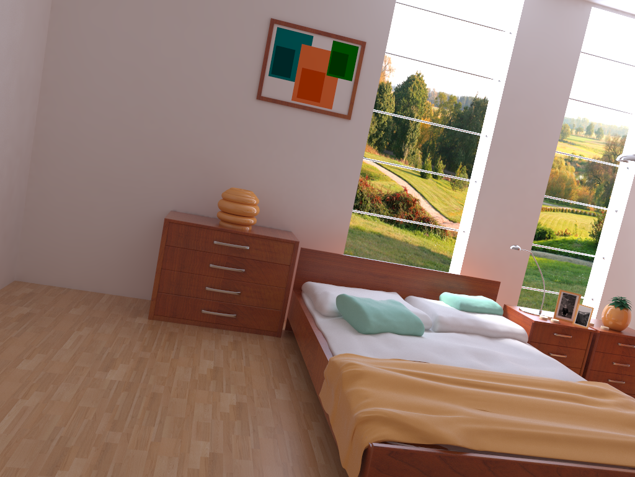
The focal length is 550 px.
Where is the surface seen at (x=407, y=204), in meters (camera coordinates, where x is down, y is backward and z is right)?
(-0.37, -6.05, 0.99)

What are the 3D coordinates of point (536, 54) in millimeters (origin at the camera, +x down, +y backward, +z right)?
(-1289, -3868, 1542)

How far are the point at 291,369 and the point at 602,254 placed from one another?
9.23 feet

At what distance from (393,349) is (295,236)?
3.96 ft

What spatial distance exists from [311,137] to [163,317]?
59.2 inches

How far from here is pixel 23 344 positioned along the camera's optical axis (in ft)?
8.51

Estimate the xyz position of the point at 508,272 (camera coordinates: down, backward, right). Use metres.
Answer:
(0.25, -4.10, 1.43)

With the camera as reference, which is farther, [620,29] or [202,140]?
[620,29]

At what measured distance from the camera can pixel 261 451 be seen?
6.81 feet

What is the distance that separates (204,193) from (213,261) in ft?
1.82

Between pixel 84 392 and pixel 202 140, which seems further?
pixel 202 140

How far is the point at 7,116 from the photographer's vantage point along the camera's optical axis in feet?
9.66

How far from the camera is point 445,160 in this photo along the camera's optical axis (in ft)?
19.7

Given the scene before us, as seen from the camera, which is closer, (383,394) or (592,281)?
(383,394)

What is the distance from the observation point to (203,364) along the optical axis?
9.12 ft

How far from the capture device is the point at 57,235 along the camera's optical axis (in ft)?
11.6

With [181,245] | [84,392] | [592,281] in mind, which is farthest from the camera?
[592,281]

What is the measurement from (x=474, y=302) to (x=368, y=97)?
1.52 m

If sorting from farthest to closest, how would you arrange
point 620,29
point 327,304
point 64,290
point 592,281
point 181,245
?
point 620,29 → point 592,281 → point 64,290 → point 181,245 → point 327,304

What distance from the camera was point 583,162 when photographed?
19.4ft

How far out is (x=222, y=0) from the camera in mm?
3470

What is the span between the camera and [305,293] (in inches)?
135

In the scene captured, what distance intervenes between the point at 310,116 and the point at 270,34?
0.57m
